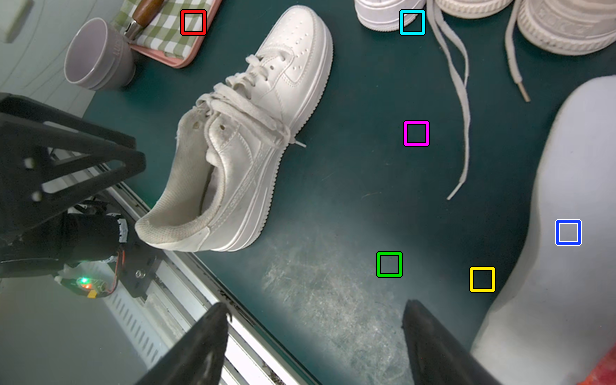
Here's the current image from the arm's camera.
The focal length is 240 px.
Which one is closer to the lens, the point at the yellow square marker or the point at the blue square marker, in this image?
point at the blue square marker
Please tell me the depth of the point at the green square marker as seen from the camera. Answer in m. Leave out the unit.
0.232
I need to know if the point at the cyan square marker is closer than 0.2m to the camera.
no
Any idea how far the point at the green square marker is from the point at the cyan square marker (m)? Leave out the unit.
0.249
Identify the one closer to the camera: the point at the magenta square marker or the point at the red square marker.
point at the magenta square marker
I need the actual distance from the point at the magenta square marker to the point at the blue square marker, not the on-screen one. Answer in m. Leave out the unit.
0.133
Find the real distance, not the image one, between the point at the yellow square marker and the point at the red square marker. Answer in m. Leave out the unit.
0.505
